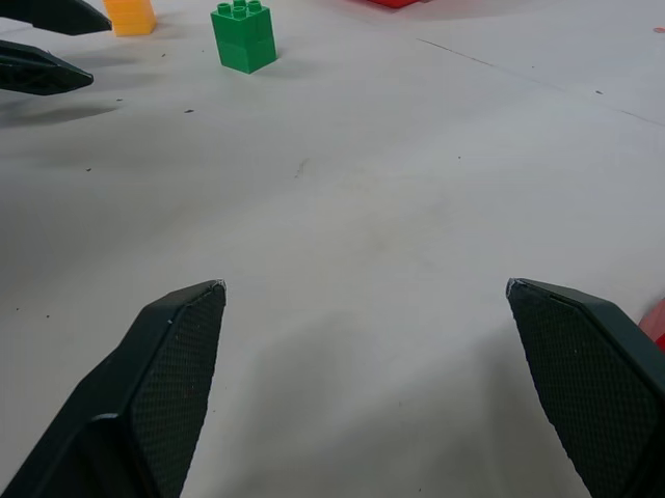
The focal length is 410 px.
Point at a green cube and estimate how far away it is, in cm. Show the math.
Position in the image: (245, 34)
Edge pixels: (216, 42), (272, 30)
Apparent size = sqrt((272 - 216)^2 + (42 - 30)^2) = 57 px
Actual size: about 4.2 cm
Depth = focal length * actual size / apparent size = 410 * 4.2 / 57 = 30.2 cm
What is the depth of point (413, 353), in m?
0.14
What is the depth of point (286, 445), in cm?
11.5
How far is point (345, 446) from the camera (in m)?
0.12
